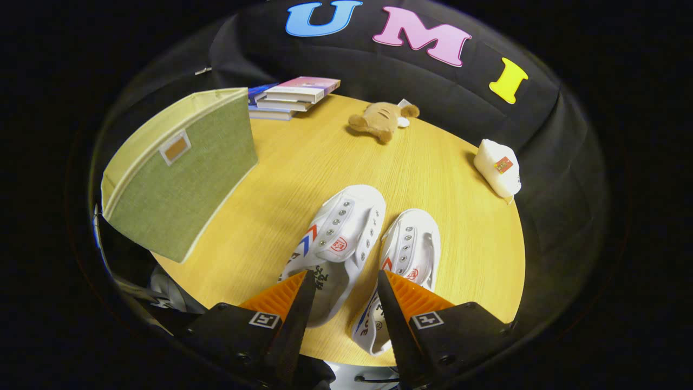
Which has the lower depth value, point <283, 317> or point <226, 234>? -> point <283, 317>
Which has the lower depth value, point <229, 262> or point <247, 210>? -> point <229, 262>
Which has the lower depth value, point <287, 293> or point <486, 277>? -> point <287, 293>
Point <283, 317> from point <287, 293>, distance? -> about 31 millimeters
From the camera, how far is point <475, 280>? -> about 221 millimeters
Please give distance of point <247, 210> from point <229, 262>. -> about 99 millimeters
